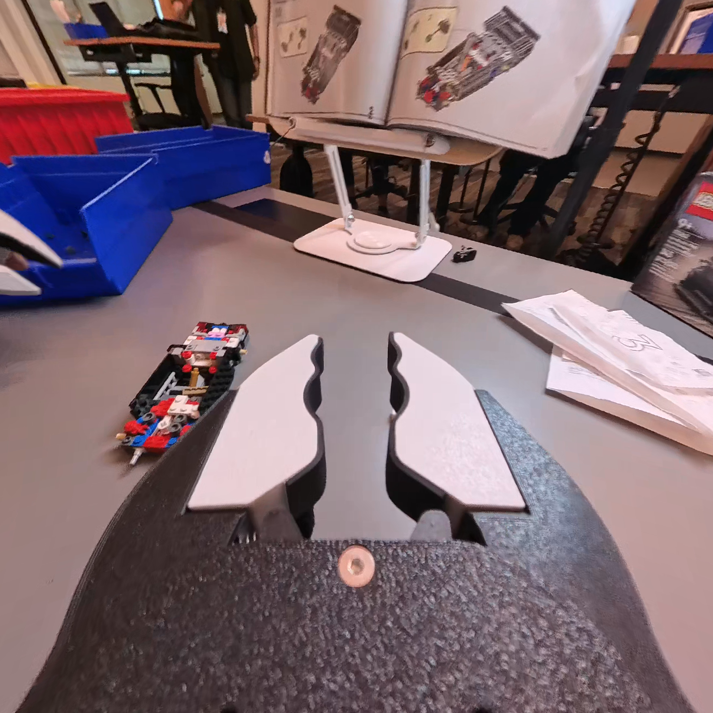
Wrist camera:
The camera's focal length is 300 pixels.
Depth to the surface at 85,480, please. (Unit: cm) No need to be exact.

Approximately 21 centimeters.

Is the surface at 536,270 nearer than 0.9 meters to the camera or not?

Yep

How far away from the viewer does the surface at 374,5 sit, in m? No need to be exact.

0.29 meters.

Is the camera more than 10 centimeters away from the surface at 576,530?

Nope

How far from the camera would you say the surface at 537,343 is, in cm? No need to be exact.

It's about 32 centimeters away.

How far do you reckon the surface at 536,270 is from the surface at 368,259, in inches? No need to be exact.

roughly 10 inches

